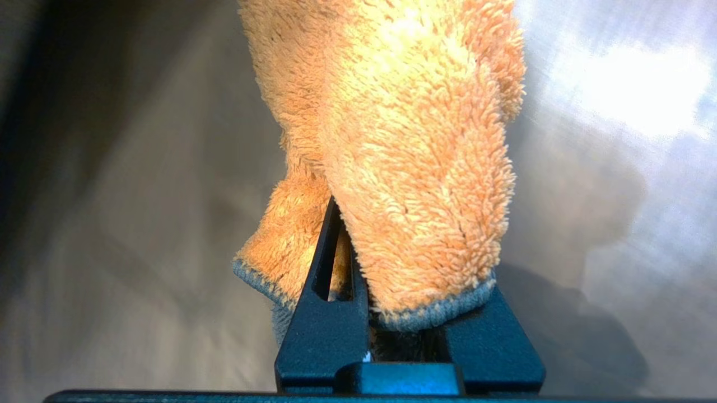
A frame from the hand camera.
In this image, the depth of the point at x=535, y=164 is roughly 141 mm.
